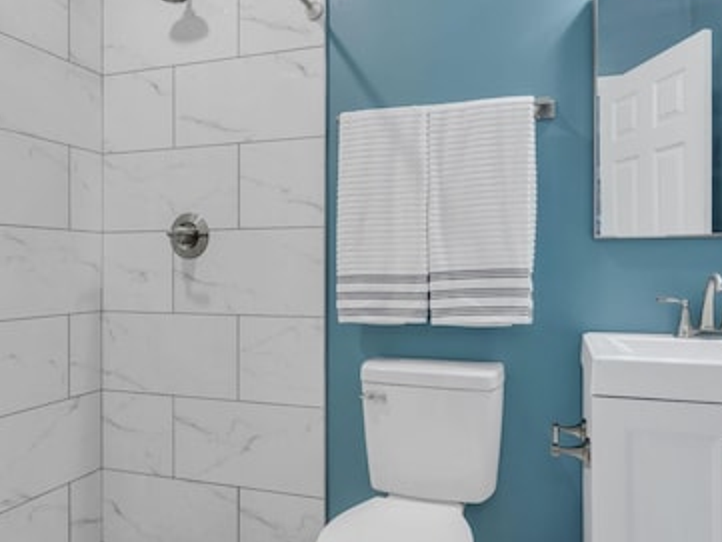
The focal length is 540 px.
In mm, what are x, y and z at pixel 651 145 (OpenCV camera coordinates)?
(806, -349, 1432)

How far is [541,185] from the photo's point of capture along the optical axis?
1.56 meters

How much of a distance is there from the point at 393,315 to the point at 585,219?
2.05 feet

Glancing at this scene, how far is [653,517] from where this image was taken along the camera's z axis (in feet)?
3.37

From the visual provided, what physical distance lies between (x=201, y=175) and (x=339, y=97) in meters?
0.57

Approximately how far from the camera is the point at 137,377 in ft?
6.72

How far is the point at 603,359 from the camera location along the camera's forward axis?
1.06 m

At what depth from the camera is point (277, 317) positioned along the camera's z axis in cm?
186

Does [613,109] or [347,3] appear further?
[347,3]

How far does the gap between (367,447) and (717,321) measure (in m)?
1.06

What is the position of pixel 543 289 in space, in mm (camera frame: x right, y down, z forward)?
(544, 53, 1559)

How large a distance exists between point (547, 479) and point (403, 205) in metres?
0.92

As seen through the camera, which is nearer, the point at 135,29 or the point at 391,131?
the point at 391,131

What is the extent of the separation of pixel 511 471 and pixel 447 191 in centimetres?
86

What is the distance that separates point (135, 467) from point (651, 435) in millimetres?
1773

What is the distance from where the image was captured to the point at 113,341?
2086 mm

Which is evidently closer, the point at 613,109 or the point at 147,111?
the point at 613,109

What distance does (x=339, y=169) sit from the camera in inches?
66.5

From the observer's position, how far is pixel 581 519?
5.04 feet

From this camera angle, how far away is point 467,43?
163 cm

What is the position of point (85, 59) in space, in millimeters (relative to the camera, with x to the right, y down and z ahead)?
(-985, -767, 2023)
